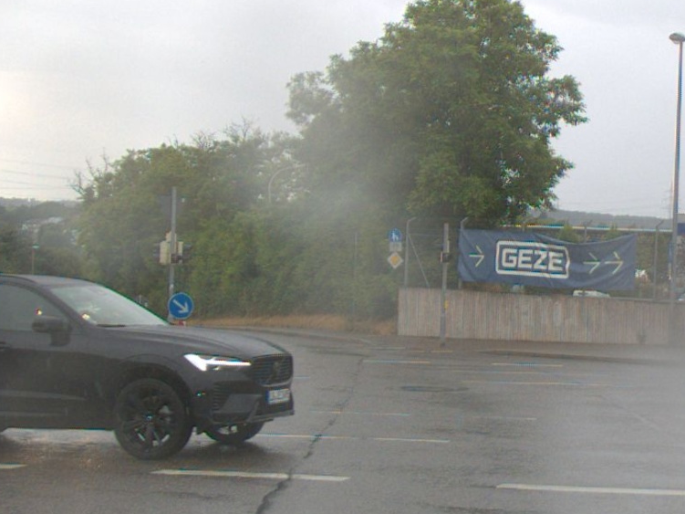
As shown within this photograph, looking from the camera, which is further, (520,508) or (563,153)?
(563,153)

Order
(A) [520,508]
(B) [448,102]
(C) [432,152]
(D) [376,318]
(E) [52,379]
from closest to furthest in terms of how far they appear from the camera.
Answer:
(A) [520,508] → (E) [52,379] → (B) [448,102] → (C) [432,152] → (D) [376,318]

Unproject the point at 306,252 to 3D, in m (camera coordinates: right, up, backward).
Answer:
(-1.65, 0.20, -71.33)

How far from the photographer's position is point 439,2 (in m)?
48.6

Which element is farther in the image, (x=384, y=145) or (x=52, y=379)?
(x=384, y=145)

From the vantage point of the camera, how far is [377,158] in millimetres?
52696

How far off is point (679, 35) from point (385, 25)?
56.6 feet

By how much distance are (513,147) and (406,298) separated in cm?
591

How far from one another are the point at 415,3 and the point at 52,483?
3914cm

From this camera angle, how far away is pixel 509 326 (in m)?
43.5

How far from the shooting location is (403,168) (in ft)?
172

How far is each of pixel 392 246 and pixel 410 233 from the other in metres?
4.29

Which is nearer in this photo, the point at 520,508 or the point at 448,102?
the point at 520,508

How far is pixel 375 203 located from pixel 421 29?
507 inches

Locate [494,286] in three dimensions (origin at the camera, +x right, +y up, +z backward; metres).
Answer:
(5.07, -0.94, -49.15)

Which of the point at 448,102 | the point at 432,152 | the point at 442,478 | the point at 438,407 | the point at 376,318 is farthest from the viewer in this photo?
the point at 376,318

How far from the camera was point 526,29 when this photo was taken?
161 feet

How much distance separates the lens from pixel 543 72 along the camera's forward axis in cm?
5185

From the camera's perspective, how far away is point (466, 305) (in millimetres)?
44955

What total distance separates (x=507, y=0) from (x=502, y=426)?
34756 millimetres

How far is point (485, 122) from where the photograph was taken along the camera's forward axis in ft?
157

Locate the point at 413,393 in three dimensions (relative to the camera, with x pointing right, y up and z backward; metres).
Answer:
(1.07, -1.97, -22.27)

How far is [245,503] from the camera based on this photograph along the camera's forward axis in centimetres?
1075
